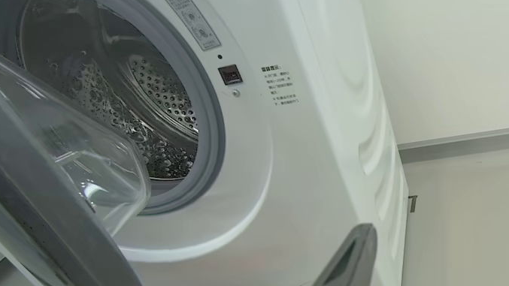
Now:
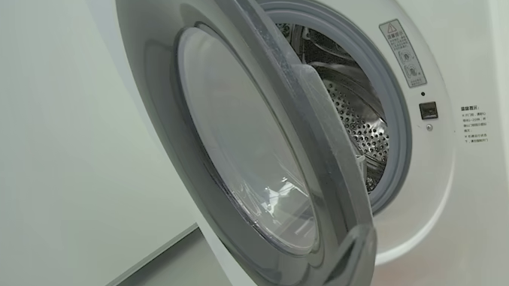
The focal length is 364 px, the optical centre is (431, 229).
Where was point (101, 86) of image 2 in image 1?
out of view
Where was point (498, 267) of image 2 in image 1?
[343, 230]
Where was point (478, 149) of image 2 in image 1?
[291, 111]
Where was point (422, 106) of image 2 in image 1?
[222, 70]
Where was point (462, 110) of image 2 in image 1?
[264, 71]
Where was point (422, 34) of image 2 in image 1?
out of view
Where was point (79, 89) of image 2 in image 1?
out of view
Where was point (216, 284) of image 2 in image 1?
out of view
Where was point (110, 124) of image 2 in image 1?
out of view
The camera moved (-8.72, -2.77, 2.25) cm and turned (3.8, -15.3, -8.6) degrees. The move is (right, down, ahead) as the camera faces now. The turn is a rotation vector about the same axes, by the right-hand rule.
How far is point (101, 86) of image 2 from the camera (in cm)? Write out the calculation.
In image 1: out of view, so can't triangulate
Estimated depth ≈ 109.5 cm
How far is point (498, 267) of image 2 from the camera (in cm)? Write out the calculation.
In image 1: (343, 230)
Lens distortion: small
Without the rotation = (343, 230) rotated by (-3.8, 15.3, 8.6) degrees = (441, 248)
Parallax in x = 441 - 498 = -57 px
Pixels from centre = 441 - 431 = 10 px
Depth = (focal length · move right - pixels from centre · move ahead) / parallax = (364 · (-8.72) - 10 · 2.25) / (-57) = (-3174.08 - 22.5) / (-57) = -3196.58 / (-57) = 56.1 cm
